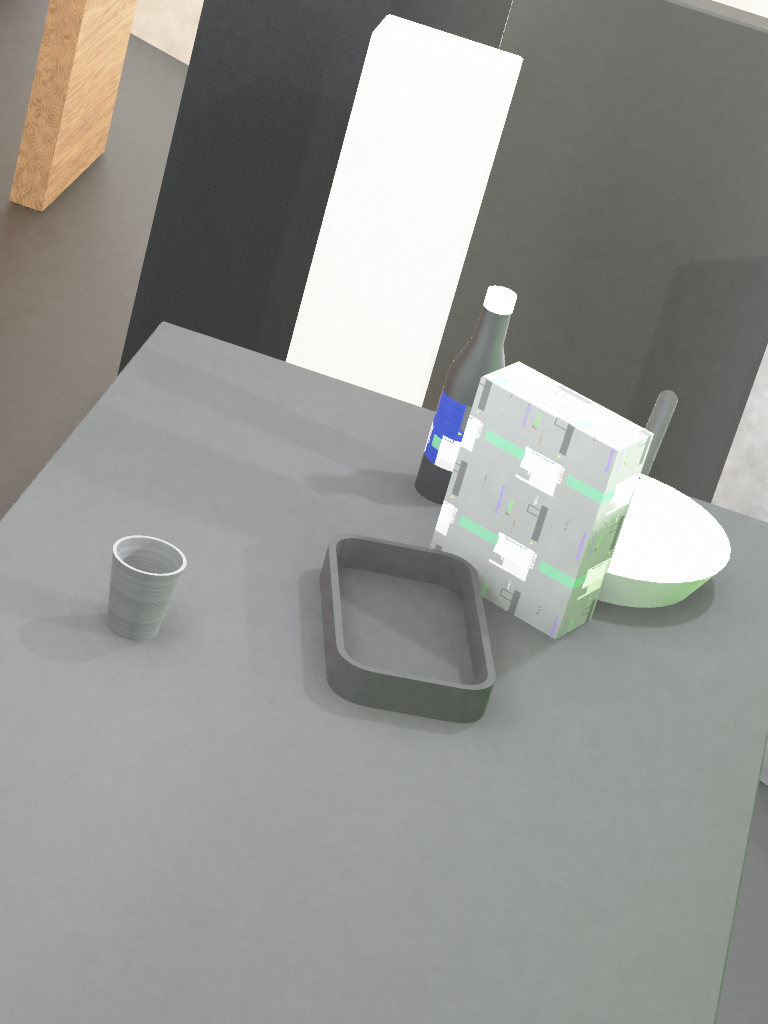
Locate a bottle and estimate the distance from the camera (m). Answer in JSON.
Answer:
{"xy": [463, 393], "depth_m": 2.701}

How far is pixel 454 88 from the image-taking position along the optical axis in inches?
149.44

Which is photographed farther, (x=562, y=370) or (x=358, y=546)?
(x=562, y=370)

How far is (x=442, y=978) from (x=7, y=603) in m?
0.563

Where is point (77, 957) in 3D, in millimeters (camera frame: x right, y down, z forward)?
(-226, 328, 1987)

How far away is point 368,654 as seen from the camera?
2.460m

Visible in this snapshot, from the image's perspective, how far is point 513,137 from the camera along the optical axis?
4.035 m

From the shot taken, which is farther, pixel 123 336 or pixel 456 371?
pixel 123 336

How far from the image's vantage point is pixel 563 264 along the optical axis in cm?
410.2

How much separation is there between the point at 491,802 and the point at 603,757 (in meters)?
0.154

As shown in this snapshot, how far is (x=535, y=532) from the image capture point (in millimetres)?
2555

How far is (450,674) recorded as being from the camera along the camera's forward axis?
246.6cm

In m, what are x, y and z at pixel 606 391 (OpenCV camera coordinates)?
(0.345, -0.187, 4.174)

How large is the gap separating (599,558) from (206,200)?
200.7 centimetres

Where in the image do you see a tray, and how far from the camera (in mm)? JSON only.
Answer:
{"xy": [405, 629], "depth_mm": 2516}

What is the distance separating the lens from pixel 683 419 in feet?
13.668

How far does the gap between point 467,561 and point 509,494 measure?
3.17 inches

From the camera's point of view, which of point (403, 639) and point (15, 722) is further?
point (403, 639)

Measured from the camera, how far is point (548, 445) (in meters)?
2.521
